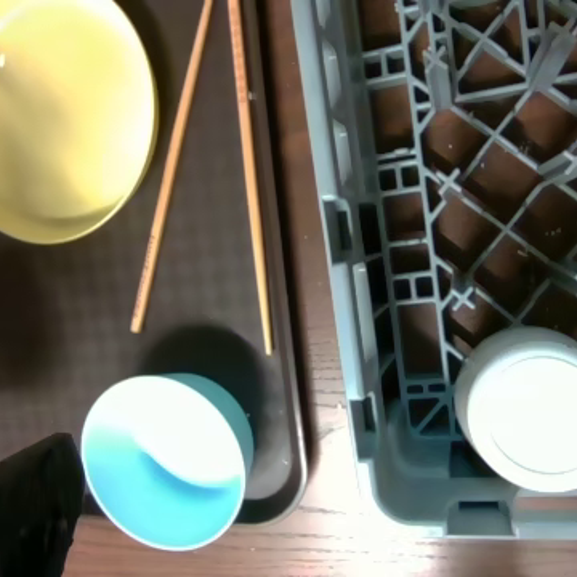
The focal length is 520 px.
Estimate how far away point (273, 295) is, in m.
0.35
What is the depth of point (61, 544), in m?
0.09
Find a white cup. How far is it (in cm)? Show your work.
Position in the image: (537, 407)
Edge pixels: (497, 473), (575, 342)
Apparent span = √((575 - 497)² + (473 - 342)²) = 152 px
Actual span ≈ 5.9 cm
Depth = focal length × actual span / apparent span = 520 × 5.9 / 152 = 20.2 cm
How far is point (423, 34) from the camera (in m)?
0.30
